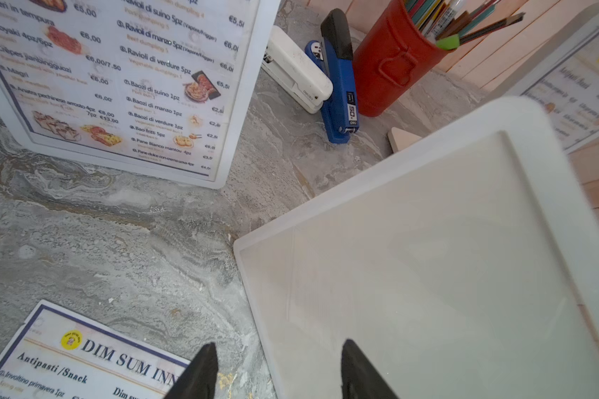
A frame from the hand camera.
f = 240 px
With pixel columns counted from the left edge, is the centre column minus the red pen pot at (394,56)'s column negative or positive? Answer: negative
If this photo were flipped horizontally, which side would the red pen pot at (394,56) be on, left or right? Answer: left
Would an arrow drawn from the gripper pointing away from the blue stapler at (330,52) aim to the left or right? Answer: left
